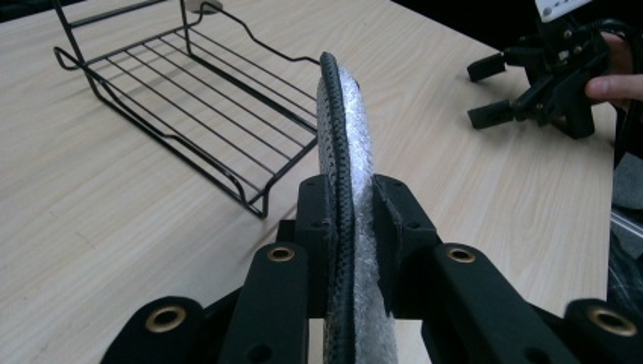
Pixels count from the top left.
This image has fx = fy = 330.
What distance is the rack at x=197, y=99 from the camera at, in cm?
About 31.4 cm
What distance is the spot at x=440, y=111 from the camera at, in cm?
About 37.3 cm
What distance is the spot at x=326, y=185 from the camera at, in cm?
About 10.6 cm
